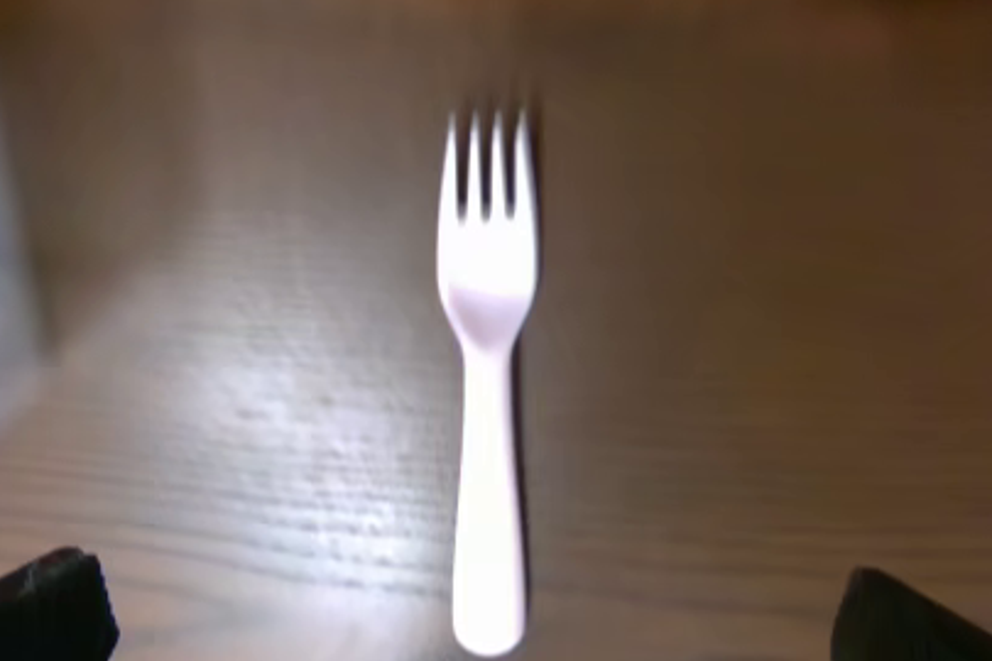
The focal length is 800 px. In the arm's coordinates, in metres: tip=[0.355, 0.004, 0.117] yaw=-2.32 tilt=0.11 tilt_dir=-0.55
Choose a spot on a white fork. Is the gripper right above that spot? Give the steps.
White fork: pixel (486, 241)
Going straight down, the gripper lands at: (473, 322)
Error right in the image: about 0.003 m
Error up in the image: about 0.022 m
Image right, in the arm's axes = (cos(yaw), sin(yaw)) = (cos(-2.32), sin(-2.32)) = (-0.681, -0.732)
Image up, in the arm's axes = (-sin(yaw), cos(yaw)) = (0.732, -0.681)
Move = error right * image right + error up * image up = 0.003 * (-0.681, -0.732) + 0.022 * (0.732, -0.681) = (0.014, -0.017) m
Target = tip + move = (0.355, 0.004) + (0.014, -0.017) = (0.369, -0.013) m
Distance to move = sqrt(0.014^2 + (-0.017)^2) = 0.022 m
Lined up (within 0.02 m)? 0.022 >= 0.02, so no
